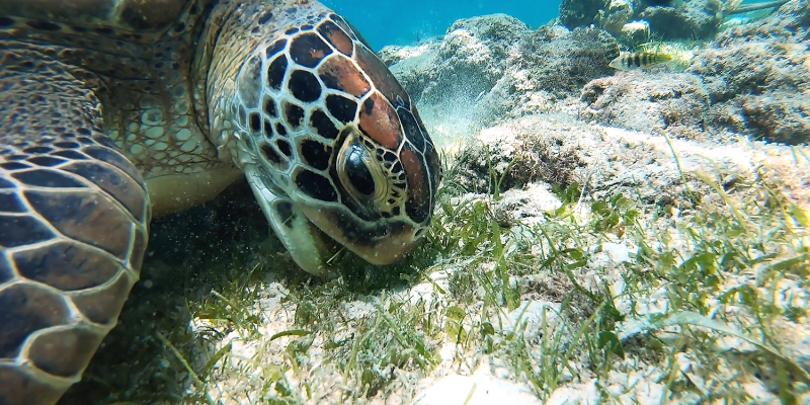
> What depth does the camera see the small fish at column 639, row 60 at?
92.7 centimetres
> longest dimension the small fish at column 639, row 60
13.0 centimetres
